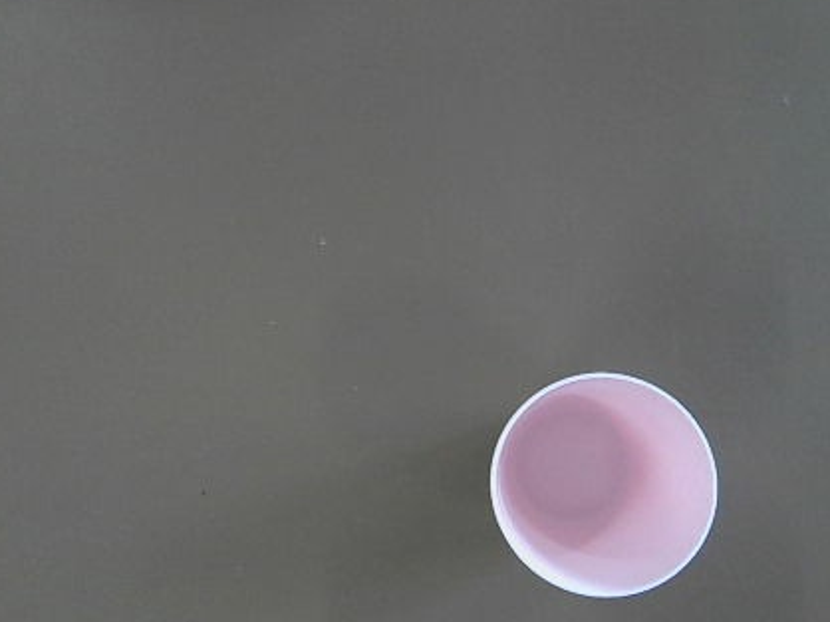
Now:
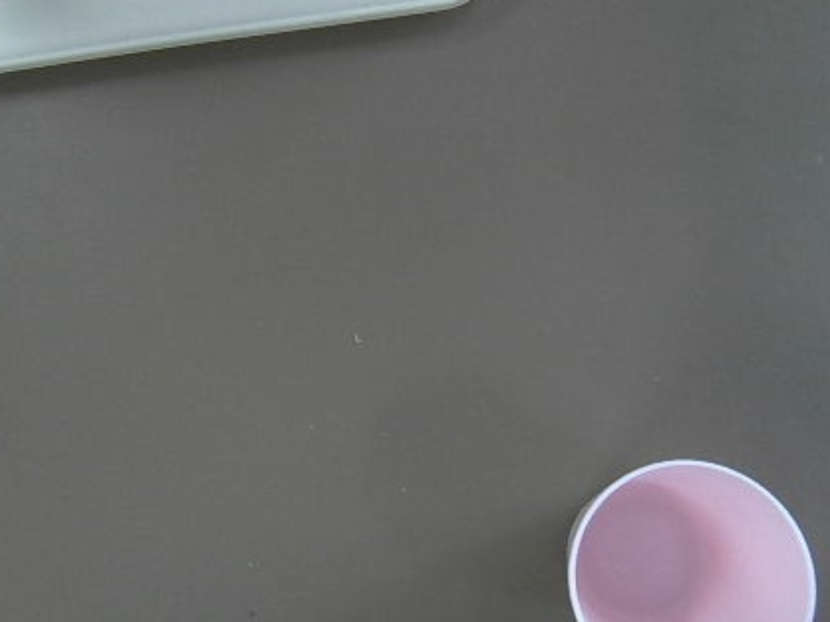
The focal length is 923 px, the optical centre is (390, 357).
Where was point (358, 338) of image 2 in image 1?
[323, 241]
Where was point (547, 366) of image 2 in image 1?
[500, 281]
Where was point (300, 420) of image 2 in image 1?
[262, 314]
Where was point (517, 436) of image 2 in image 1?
[466, 345]
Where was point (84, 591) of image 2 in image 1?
[48, 459]
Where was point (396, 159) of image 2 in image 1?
[372, 69]
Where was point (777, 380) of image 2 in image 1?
[717, 310]
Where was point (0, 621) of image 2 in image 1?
out of view
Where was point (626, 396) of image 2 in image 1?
[573, 315]
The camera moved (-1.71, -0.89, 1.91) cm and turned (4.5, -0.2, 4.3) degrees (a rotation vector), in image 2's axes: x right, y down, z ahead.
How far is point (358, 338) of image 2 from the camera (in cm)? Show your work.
In image 1: (323, 241)
Lens distortion: small
With the camera's turn undone = (323, 241) rotated by (-4.5, 0.2, -4.3) degrees = (321, 319)
Shift in x = 321 − 358 = -37 px
Pixels from centre = 321 − 390 = -69 px
Depth = (focal length × move right − pixels from centre × move ahead) ÷ shift = (923 × (-1.71) − (-69) × 1.91) ÷ (-37) = (-1578.33 − (-131.79)) ÷ (-37) = -1446.54 ÷ (-37) = 39.1 cm
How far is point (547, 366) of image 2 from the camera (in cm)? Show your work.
In image 1: (500, 281)
Lens distortion: small
With the camera's turn undone = (500, 281) rotated by (-4.5, 0.2, -4.3) degrees = (500, 345)
Shift in x = 500 − 547 = -47 px
Pixels from centre = 500 − 390 = 110 px
Depth = (focal length × move right − pixels from centre × move ahead) ÷ shift = (923 × (-1.71) − 110 × 1.91) ÷ (-47) = (-1578.33 − 210.1) ÷ (-47) = -1788.43 ÷ (-47) = 38.1 cm
